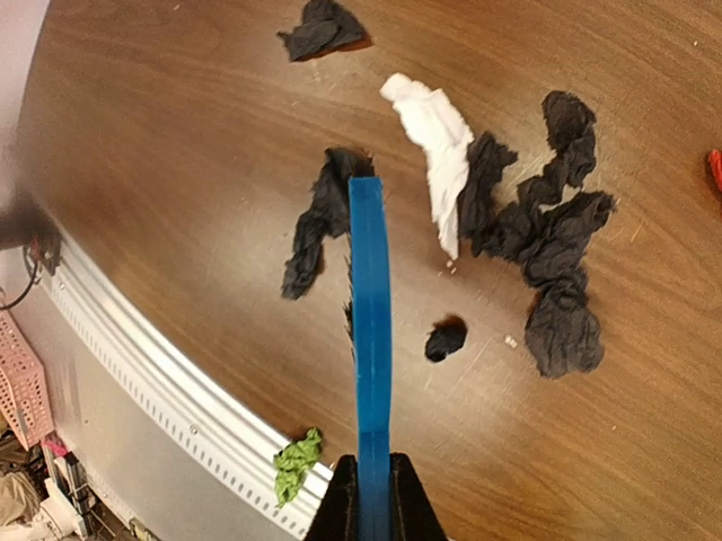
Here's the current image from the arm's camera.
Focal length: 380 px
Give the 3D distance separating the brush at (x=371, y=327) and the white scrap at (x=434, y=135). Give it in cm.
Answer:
about 16.1 centimetres
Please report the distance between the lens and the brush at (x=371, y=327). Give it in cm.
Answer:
about 7.5 centimetres
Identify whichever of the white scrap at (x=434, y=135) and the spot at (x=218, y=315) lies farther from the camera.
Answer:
the spot at (x=218, y=315)
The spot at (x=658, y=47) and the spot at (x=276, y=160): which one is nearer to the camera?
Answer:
the spot at (x=658, y=47)
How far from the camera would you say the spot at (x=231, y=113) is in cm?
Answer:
about 25.9 centimetres
